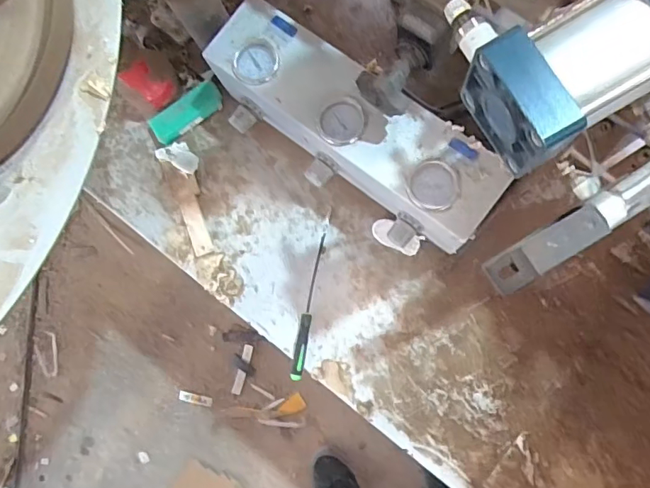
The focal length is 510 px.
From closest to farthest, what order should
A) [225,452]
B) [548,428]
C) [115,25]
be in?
[115,25], [548,428], [225,452]

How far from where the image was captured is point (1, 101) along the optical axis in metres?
0.392

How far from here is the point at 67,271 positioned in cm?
137.3

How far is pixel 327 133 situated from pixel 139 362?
994 millimetres

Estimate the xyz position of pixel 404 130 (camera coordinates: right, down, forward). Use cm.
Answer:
(9.1, -13.0, 57.7)

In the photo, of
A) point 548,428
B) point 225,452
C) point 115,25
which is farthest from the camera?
point 225,452

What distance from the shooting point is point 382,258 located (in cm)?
68.5

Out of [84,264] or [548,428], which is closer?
[548,428]

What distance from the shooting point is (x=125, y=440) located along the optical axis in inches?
50.91

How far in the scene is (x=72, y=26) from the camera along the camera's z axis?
414 mm

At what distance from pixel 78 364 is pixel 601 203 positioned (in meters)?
1.377

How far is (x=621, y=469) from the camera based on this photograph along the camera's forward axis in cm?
61.5

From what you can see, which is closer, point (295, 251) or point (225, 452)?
point (295, 251)

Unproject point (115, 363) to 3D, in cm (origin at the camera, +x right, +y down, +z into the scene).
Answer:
(-55.9, 31.8, 134.8)

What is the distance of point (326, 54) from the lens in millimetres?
602

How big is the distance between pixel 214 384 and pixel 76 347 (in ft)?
1.329

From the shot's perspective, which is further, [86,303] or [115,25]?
[86,303]

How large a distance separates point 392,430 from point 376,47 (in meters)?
0.524

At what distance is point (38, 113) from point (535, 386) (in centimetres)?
61.6

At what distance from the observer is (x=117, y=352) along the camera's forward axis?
53.17 inches

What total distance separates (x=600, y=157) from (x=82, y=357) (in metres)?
1.313

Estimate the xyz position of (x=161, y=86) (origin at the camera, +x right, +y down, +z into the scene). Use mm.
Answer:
(-231, -221, 713)

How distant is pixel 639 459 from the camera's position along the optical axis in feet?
2.014
